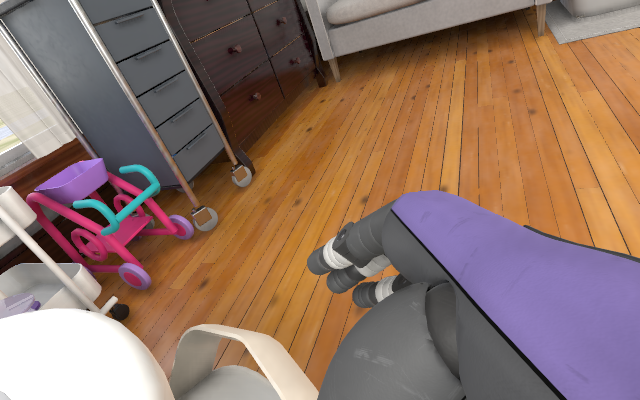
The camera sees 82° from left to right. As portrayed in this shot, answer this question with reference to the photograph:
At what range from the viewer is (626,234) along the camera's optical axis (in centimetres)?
80.0

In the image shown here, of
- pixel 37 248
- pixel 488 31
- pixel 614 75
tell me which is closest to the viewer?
pixel 37 248

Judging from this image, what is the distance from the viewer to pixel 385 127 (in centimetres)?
164.9

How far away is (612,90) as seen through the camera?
1.30 m

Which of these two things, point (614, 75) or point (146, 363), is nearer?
point (146, 363)

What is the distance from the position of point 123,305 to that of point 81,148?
0.82 meters

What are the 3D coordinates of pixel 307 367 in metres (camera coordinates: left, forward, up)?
(0.026, 0.781, -0.355)

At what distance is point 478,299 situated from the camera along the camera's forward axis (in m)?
0.07

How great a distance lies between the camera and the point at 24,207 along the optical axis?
90.9 centimetres

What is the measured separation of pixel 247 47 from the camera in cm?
174.8

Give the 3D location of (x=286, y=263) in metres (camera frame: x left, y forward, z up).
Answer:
(0.099, 1.087, -0.187)

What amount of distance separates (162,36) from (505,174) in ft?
3.93

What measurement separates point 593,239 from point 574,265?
0.94 m

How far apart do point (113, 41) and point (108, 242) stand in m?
0.60

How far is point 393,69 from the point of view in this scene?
232.5 cm

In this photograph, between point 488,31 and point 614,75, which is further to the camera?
point 488,31

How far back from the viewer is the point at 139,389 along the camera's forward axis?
0.28 metres

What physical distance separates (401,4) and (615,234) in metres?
1.73

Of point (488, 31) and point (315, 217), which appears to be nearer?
point (315, 217)

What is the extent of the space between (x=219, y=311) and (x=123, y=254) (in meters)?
0.40

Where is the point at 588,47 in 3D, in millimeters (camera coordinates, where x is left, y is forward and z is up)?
(-1208, 1660, 686)

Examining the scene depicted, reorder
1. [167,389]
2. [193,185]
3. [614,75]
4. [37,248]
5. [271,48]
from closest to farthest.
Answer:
1. [167,389]
2. [37,248]
3. [614,75]
4. [193,185]
5. [271,48]

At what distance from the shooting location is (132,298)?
46.83 inches
